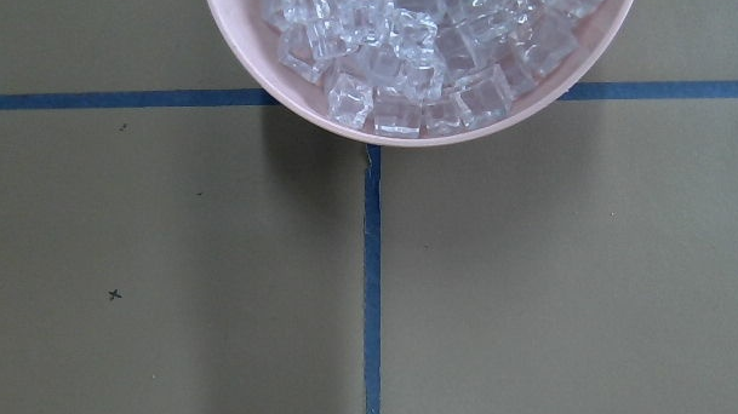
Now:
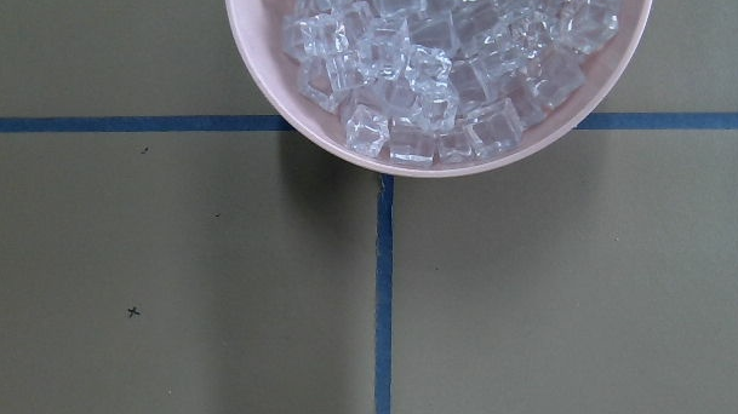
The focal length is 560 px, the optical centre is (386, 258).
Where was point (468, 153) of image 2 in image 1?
[456, 123]
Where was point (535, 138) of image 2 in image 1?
[525, 105]
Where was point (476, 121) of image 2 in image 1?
[464, 89]
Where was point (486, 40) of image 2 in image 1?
[474, 3]
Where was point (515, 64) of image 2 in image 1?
[505, 29]
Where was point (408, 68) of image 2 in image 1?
[393, 34]
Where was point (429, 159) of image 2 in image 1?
[416, 130]
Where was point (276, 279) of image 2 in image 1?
[261, 258]
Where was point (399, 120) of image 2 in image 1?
[384, 89]
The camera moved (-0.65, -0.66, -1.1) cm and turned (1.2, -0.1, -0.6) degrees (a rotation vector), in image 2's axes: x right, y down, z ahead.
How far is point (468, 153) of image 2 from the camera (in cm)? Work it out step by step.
Match in image 1: (456, 123)
Lens distortion: small
Without the rotation = (456, 123) rotated by (-1.2, 0.1, 0.6) degrees = (458, 136)
Parallax in y = 136 − 153 = -17 px
Pixels from centre = 136 − 258 = -122 px
Depth = (focal length × move down − pixels from centre × move ahead) / parallax = (560 × (-0.66) − (-122) × (-1.1)) / (-17) = (-369.6 − 134.2) / (-17) = -503.8 / (-17) = 29.6 cm
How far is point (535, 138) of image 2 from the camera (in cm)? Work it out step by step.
Match in image 1: (525, 105)
Lens distortion: small
Without the rotation = (525, 105) rotated by (-1.2, 0.1, 0.6) degrees = (527, 119)
Parallax in y = 119 − 138 = -19 px
Pixels from centre = 119 − 258 = -139 px
Depth = (focal length × move down − pixels from centre × move ahead) / parallax = (560 × (-0.66) − (-139) × (-1.1)) / (-19) = (-369.6 − 152.9) / (-19) = -522.5 / (-19) = 27.5 cm
